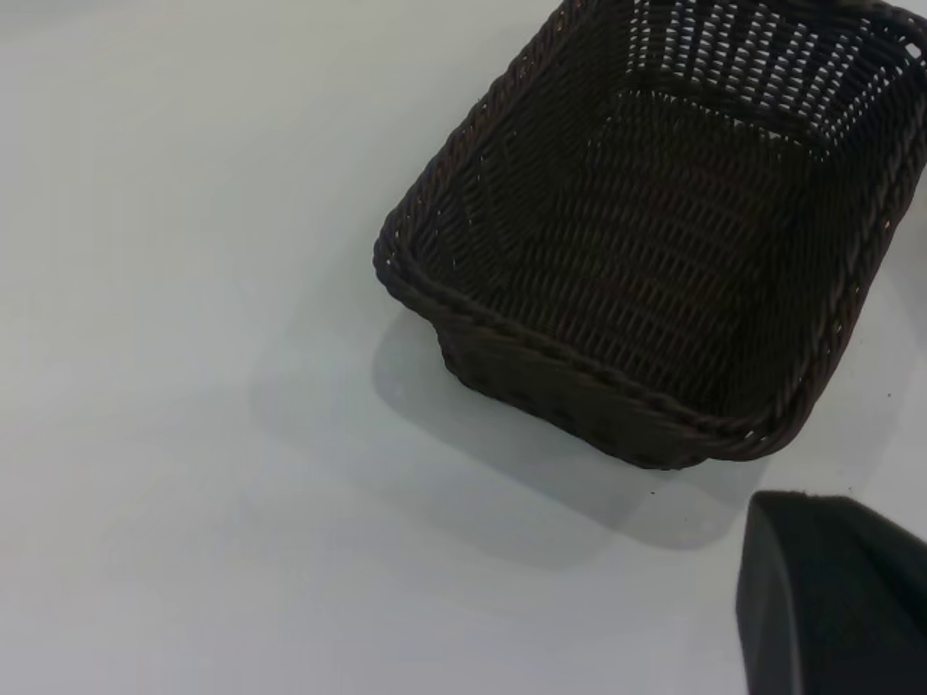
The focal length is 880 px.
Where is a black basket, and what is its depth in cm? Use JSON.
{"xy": [667, 246], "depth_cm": 51.4}
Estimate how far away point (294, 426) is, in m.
0.481
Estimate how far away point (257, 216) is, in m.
0.556
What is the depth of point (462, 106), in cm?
60.7
